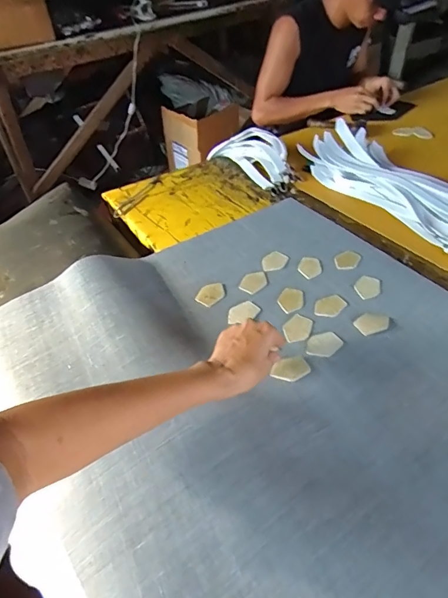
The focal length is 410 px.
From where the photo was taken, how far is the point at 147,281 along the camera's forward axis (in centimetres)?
67.9

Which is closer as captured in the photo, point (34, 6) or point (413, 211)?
point (413, 211)

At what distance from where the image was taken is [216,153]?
108.0cm

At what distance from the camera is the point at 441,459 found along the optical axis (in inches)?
18.82

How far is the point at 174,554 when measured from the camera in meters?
0.40

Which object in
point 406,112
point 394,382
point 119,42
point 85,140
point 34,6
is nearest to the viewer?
point 394,382

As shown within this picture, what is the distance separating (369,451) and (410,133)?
996mm

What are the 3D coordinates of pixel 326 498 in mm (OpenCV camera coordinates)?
(108, 209, 434)

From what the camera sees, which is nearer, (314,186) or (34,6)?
(314,186)

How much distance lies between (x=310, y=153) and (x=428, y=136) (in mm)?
411

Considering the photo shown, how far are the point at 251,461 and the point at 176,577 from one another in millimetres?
130

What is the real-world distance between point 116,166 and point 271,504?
267.4 centimetres

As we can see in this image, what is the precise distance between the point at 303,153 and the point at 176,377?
0.75 m

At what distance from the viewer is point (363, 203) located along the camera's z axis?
88.0cm

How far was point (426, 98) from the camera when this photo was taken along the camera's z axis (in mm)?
1375

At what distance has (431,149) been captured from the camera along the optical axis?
1.09 meters

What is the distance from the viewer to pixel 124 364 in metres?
0.55

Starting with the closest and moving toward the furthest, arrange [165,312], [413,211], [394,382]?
[394,382] → [165,312] → [413,211]

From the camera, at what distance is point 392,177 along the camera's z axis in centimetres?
91.4

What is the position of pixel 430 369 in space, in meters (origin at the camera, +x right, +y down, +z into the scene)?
(0.283, 0.097, 0.566)

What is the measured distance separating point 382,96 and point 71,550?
4.674ft

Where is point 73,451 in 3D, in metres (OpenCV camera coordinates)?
(-0.127, 0.129, 0.349)
